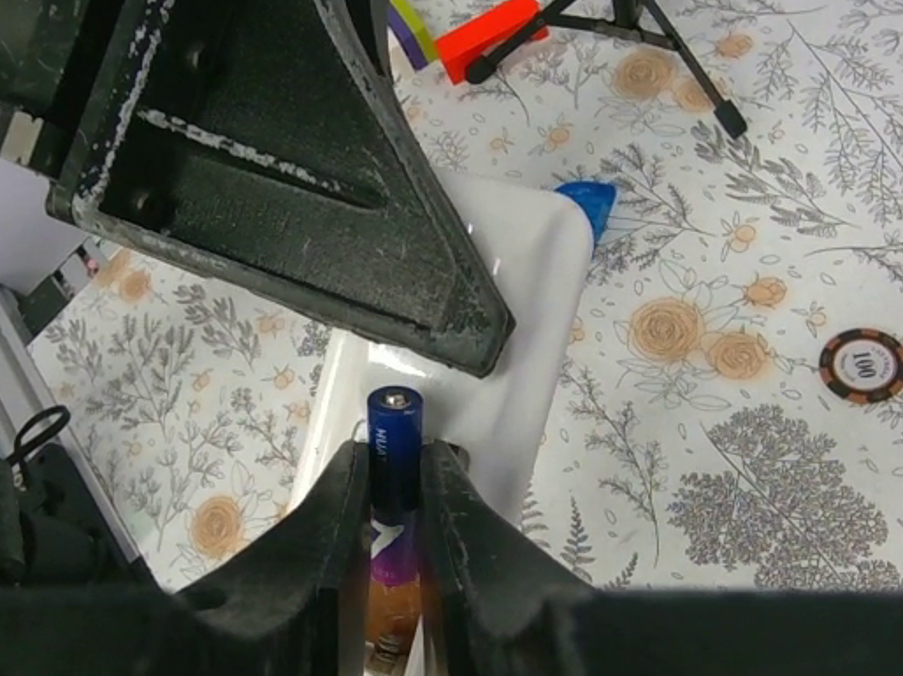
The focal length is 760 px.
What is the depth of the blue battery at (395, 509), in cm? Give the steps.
True span ≈ 3.9 cm
Opposite edges: (395, 387), (395, 585)
Apparent span = 585 - 387 = 198 px
Distance = focal length · true span / apparent span = 760 · 3.9 / 198 = 15.0 cm
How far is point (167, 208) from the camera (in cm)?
14.9
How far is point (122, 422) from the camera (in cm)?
55.8
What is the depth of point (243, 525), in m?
0.49
